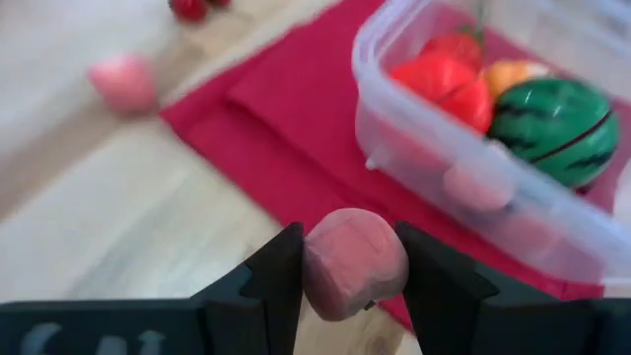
point (x=324, y=157) z-depth ... 18 cm
depth to point (x=78, y=247) ... 14 cm
point (x=545, y=250) camera depth ... 15 cm
point (x=353, y=294) depth ... 8 cm
point (x=120, y=18) range from camera ... 20 cm
point (x=290, y=141) range from camera ... 18 cm
est. distance point (x=324, y=157) to point (x=545, y=250) ... 12 cm
point (x=465, y=228) observed depth ... 17 cm
